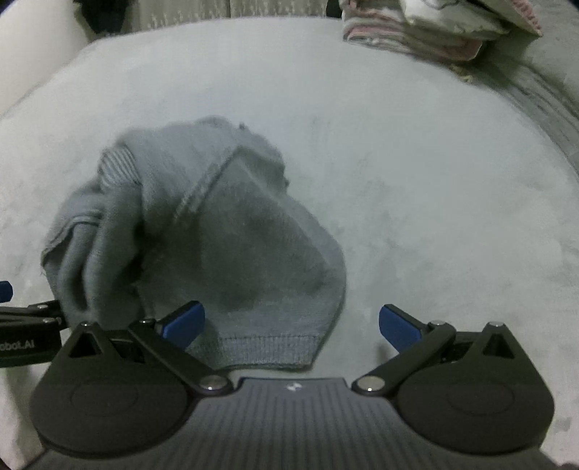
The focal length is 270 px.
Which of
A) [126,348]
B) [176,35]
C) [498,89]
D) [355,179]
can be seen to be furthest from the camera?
[176,35]

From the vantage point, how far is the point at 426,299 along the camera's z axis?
0.543ft

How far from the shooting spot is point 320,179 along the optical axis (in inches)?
8.94

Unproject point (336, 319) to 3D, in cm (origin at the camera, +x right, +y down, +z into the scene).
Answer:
(2.8, 4.9, 15.9)

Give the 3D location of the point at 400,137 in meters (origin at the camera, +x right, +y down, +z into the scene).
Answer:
(0.129, -0.122, 0.285)

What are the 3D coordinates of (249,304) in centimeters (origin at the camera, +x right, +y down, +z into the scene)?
(-2.5, 3.8, 15.5)

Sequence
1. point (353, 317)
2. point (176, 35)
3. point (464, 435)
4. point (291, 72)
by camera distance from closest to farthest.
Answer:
point (464, 435) → point (353, 317) → point (291, 72) → point (176, 35)

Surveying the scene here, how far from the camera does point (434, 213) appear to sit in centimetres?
21.4

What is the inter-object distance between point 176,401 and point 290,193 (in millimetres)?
184

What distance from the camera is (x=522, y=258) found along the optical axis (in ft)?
0.620

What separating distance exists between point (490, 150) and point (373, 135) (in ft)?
0.652

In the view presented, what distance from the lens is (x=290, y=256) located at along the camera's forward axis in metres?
0.162

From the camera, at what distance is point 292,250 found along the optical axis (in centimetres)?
16.2

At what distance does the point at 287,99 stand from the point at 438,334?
338 mm

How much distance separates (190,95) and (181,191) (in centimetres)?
29.4

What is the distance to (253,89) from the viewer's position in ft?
1.149

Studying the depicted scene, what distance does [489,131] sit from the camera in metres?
0.337

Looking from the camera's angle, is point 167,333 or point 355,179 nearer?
point 167,333

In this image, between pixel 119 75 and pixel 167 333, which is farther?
pixel 119 75

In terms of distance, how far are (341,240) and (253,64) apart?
42.9 cm

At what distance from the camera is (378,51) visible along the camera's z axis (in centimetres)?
57.7

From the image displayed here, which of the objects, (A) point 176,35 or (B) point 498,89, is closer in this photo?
(B) point 498,89

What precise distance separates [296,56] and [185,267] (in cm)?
53.3
